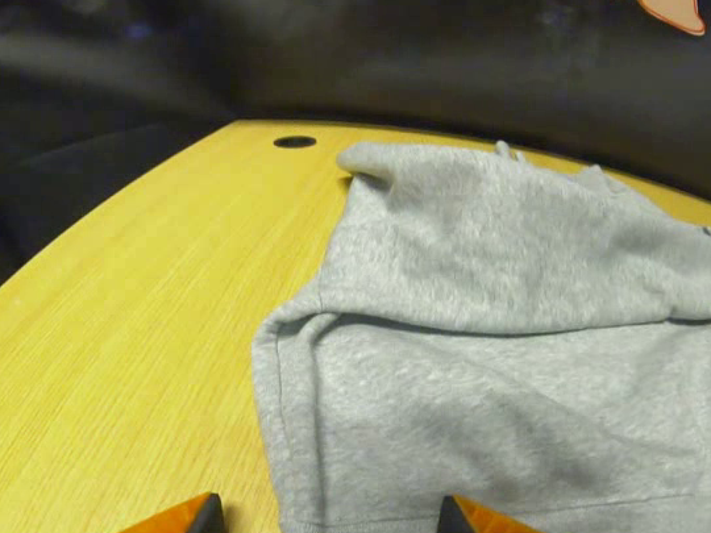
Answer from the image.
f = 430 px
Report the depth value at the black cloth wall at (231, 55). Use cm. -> 52.4 centimeters.
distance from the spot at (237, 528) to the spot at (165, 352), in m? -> 0.117 meters.
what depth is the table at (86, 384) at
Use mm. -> 184 millimeters.
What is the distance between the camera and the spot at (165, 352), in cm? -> 20.8 centimeters.
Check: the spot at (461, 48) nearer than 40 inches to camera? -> Yes.
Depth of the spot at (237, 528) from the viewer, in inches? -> 5.0 inches.
